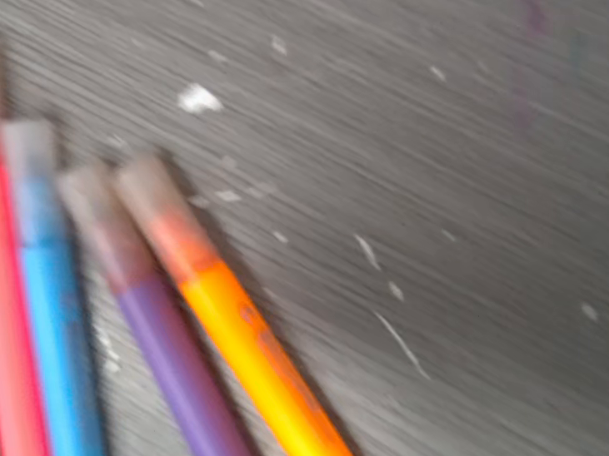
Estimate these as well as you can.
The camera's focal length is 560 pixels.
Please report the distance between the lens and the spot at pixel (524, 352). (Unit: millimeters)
Roughly 169 mm.
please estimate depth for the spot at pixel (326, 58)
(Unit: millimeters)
162 mm, roughly.
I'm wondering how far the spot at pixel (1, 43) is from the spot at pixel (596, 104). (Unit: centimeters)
Roughly 17.4 cm.
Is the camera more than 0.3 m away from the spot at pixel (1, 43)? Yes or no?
no
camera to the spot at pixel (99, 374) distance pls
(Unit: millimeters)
That's 174 mm.
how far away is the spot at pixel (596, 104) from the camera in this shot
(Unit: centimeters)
About 16.2 cm from the camera.
